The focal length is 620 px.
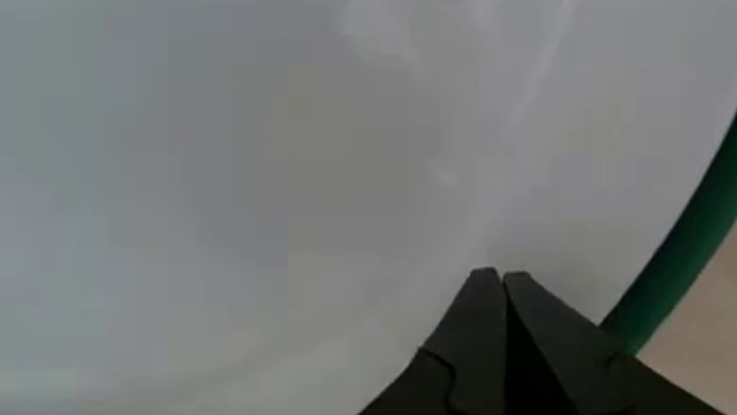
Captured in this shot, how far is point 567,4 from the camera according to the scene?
12.9cm

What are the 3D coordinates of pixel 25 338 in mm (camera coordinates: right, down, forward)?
(-71, 27, 139)

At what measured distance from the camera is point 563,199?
0.448ft

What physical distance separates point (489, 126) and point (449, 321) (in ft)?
0.213

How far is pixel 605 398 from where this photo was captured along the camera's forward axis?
0.060 meters

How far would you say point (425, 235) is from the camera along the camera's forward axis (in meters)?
0.139

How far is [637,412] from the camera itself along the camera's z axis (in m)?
0.057

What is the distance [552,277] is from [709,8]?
0.226 ft

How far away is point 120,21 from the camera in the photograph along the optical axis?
0.124 metres

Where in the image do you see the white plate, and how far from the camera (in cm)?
[211,101], 13.0 cm

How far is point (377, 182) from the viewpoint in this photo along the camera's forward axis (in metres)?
0.136

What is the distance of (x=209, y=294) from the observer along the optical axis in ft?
0.458

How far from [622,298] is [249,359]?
3.38 inches

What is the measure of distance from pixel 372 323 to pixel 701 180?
83 mm

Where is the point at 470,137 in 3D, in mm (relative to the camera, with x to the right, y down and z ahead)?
(23, -16, 135)
